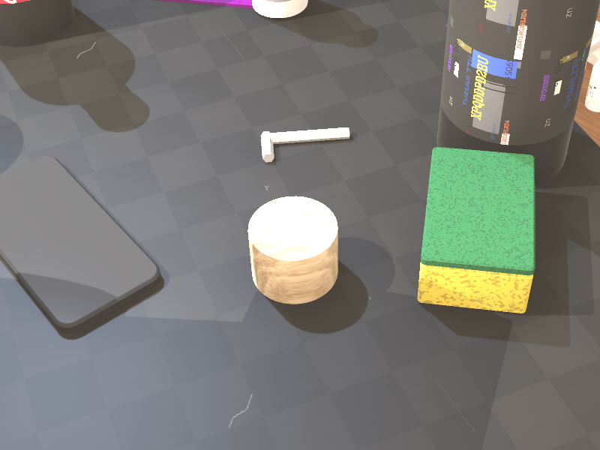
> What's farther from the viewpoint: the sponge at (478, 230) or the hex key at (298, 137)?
The hex key
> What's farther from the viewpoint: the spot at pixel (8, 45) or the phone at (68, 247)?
The spot at pixel (8, 45)
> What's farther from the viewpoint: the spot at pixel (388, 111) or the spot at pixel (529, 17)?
The spot at pixel (388, 111)
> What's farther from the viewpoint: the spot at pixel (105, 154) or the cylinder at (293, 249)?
The spot at pixel (105, 154)
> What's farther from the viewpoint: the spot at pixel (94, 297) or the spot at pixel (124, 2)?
The spot at pixel (124, 2)
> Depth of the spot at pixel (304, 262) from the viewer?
About 55.8 cm
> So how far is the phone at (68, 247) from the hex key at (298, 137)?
About 17.7 cm
